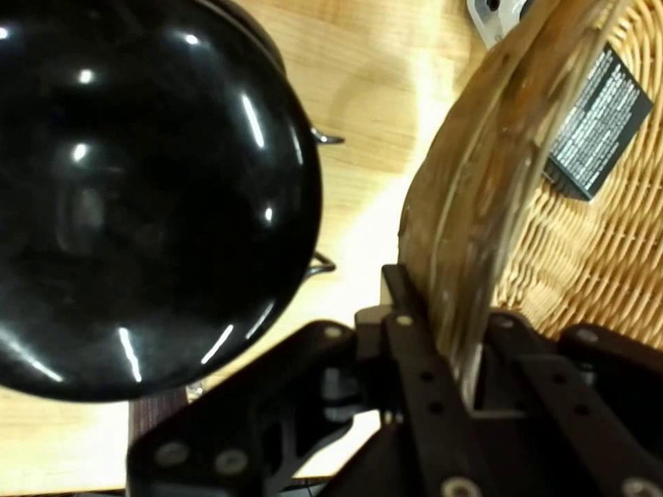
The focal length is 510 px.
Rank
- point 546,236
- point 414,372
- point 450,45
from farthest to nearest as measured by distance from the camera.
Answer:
point 450,45
point 546,236
point 414,372

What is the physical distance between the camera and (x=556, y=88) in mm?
109

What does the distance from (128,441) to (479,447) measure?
322 millimetres

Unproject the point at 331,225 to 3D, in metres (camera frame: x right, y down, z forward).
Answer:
(0.000, -0.016, 0.342)

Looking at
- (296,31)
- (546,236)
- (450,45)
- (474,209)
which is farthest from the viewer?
(450,45)

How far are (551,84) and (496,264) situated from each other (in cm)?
4.1

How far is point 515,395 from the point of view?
103mm

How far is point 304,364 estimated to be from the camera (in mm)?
108

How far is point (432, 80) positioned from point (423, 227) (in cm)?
21.6

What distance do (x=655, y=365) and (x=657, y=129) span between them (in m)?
0.187

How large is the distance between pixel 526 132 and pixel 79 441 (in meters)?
0.336

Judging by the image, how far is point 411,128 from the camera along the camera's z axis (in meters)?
0.341

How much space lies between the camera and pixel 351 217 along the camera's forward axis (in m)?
0.345

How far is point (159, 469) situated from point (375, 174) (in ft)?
0.921

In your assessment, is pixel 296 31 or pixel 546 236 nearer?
pixel 546 236

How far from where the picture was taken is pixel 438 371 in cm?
9.9

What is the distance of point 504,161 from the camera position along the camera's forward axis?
11.5 centimetres

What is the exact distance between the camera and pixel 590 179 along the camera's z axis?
0.240 metres

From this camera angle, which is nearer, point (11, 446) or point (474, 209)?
point (474, 209)

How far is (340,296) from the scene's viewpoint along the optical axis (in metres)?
0.359

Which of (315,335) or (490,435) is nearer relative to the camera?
(490,435)

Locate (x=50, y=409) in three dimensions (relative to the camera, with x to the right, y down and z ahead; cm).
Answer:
(-17.5, 10.1, 31.8)

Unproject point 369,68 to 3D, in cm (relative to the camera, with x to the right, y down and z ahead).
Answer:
(2.4, -11.4, 32.0)
